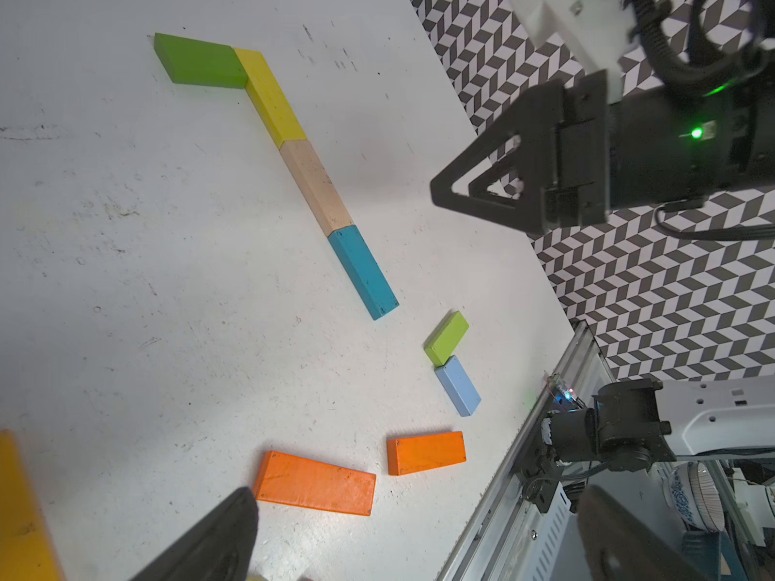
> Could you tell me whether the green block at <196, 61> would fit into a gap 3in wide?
yes
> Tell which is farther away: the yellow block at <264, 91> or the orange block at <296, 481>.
Looks like the yellow block.
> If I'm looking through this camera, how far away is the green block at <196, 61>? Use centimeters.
The camera is 27.5cm from the green block at <196, 61>.
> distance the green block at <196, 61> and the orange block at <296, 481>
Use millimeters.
Roughly 329mm.
